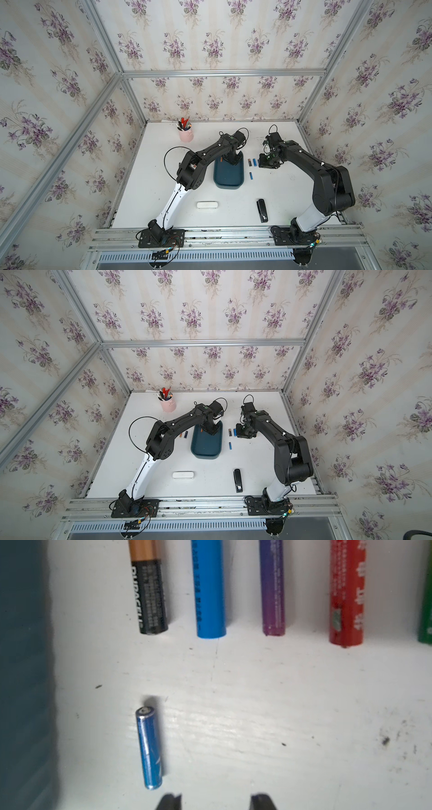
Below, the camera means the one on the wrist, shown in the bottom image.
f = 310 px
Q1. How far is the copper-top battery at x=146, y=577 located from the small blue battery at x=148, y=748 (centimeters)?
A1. That's roughly 8.5 cm.

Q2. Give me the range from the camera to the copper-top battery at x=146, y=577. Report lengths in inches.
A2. Roughly 5.3 in.

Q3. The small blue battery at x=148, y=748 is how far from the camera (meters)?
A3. I'd estimate 0.170 m.

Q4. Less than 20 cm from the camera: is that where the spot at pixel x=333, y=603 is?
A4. Yes.

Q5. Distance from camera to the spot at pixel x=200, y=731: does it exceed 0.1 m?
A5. Yes.

